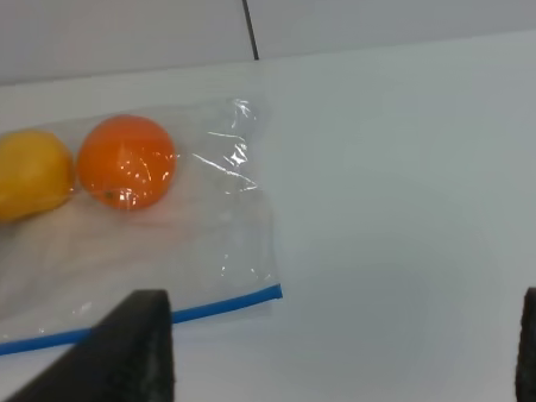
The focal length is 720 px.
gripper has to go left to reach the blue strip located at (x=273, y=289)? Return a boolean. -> true
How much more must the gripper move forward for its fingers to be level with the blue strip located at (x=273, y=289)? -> Looks like 32.9 cm.
